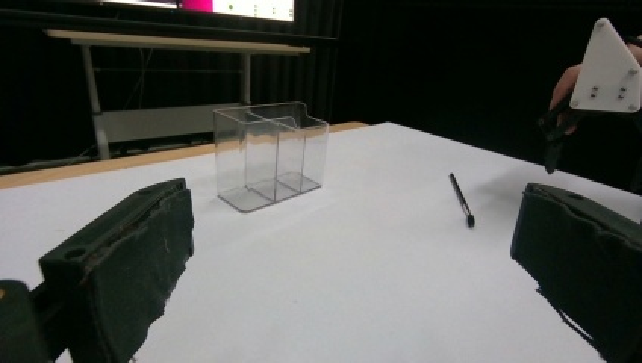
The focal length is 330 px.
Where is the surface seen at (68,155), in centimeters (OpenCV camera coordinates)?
(-149.7, -16.1, 193.5)

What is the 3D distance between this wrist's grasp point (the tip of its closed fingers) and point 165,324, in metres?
0.178

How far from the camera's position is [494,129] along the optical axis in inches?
38.13

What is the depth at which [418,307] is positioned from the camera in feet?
0.839

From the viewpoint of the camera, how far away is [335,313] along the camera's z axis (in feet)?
0.794

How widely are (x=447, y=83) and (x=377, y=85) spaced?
1.226 feet

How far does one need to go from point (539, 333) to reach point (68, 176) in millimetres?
551

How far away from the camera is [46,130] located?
1823 millimetres

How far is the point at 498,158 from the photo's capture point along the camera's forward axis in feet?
2.111

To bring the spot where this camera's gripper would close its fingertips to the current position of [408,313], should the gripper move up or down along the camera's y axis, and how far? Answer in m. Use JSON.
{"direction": "down", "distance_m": 0.093}

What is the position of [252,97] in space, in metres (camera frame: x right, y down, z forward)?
(-0.517, -0.634, 2.464)

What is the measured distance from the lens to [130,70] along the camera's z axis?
5.850 ft

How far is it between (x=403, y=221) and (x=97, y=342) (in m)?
0.349

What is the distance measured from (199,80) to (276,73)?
67.3cm

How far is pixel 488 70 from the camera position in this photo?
0.965m

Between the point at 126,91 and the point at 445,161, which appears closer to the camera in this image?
the point at 445,161

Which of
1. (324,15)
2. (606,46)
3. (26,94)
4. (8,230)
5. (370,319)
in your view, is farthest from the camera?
(324,15)

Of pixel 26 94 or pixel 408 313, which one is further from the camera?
pixel 26 94

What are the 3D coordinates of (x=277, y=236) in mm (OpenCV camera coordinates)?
(-43, 54, 326)

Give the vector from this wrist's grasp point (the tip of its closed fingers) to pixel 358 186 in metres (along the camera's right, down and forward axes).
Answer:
(0.041, -0.001, 0.340)

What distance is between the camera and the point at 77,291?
0.053 metres

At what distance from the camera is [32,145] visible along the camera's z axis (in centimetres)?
181.0

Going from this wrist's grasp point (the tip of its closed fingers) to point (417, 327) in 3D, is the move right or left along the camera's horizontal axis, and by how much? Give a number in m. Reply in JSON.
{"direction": "right", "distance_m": 0.060}

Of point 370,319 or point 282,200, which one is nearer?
point 370,319

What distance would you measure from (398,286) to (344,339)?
0.075 meters

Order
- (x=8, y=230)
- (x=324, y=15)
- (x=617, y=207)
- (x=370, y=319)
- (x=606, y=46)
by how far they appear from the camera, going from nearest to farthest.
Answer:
(x=370, y=319) → (x=8, y=230) → (x=606, y=46) → (x=617, y=207) → (x=324, y=15)

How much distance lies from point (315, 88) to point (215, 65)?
38.88 inches
